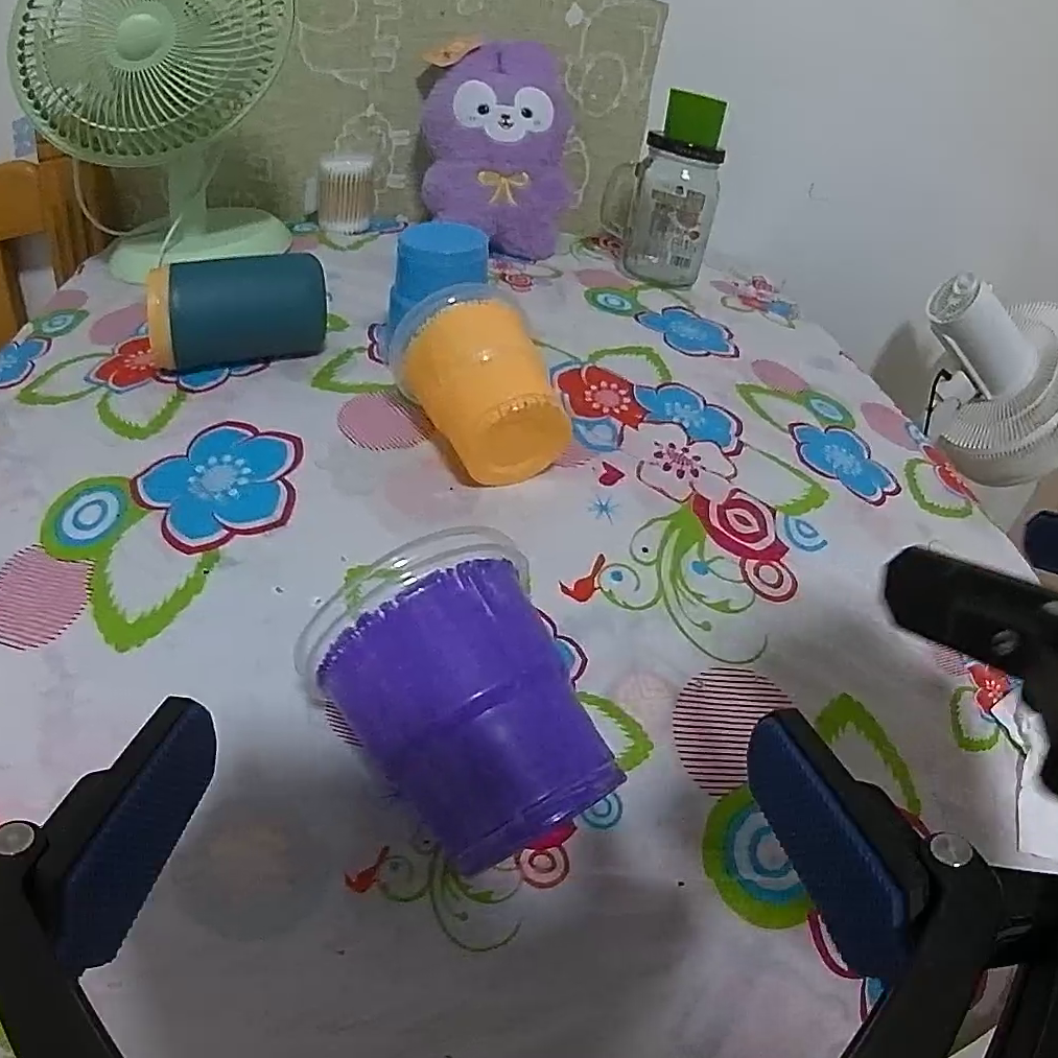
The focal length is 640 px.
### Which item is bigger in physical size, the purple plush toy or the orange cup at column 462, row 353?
purple plush toy

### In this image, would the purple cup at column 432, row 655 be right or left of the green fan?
right

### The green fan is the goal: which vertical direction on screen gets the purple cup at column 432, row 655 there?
up

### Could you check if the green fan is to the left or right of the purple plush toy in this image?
left

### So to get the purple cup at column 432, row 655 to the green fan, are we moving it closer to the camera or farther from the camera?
farther

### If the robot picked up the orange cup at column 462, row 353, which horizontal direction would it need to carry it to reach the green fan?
left

